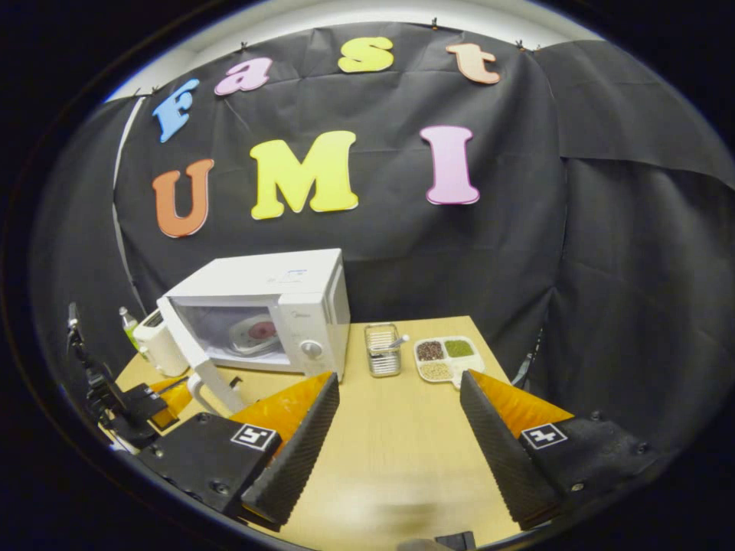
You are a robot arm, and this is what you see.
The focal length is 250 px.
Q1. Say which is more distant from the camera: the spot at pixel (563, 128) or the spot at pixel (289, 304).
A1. Between the spot at pixel (289, 304) and the spot at pixel (563, 128), the one that lies farther from the camera is the spot at pixel (563, 128).

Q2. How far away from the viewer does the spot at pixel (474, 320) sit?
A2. The spot at pixel (474, 320) lies at roughly 83.5 centimetres from the camera.

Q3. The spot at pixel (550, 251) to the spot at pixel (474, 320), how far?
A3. The distance of the spot at pixel (550, 251) from the spot at pixel (474, 320) is about 42.0 centimetres.

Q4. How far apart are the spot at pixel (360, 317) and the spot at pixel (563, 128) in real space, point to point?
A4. A string stretched from the spot at pixel (360, 317) to the spot at pixel (563, 128) would measure 110.3 centimetres.

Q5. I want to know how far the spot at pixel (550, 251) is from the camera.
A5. The spot at pixel (550, 251) has a depth from the camera of 70.7 centimetres.

